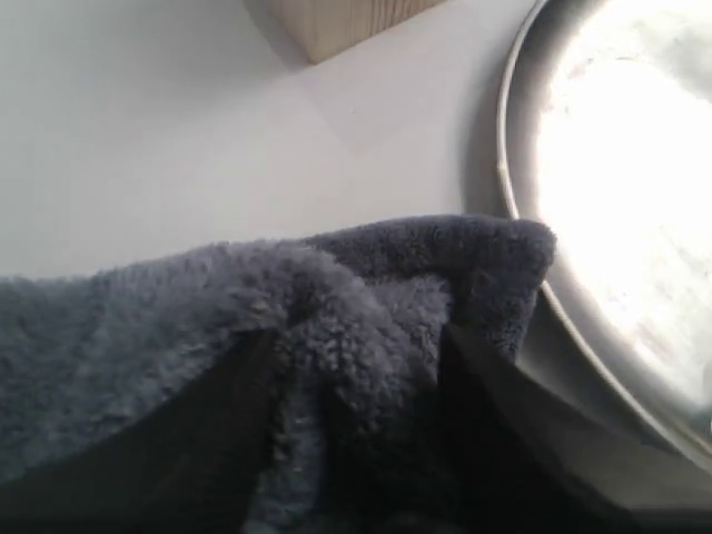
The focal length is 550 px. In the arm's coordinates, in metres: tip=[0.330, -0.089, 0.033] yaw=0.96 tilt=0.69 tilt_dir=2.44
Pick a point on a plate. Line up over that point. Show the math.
Plate: pixel (623, 167)
Going straight down, the gripper lands at: (361, 388)
Offset right in the image: about 0.108 m
Offset up in the image: about 0.089 m
Image right, in the arm's axes = (cos(yaw), sin(yaw)) = (cos(0.96), sin(0.96)) = (0.574, 0.819)
Image up, in the arm's axes = (-sin(yaw), cos(yaw)) = (-0.819, 0.574)
Move = offset right * image right + offset up * image up = 0.108 * (0.574, 0.819) + 0.089 * (-0.819, 0.574) = (-0.011, 0.140) m
New position = tip + move = (0.330, -0.089) + (-0.011, 0.140) = (0.319, 0.051) m
Length of the move = sqrt((-0.011)^2 + 0.140^2) = 0.140 m
Already lined up (within 0.02 m)? 0.140 >= 0.02, so no
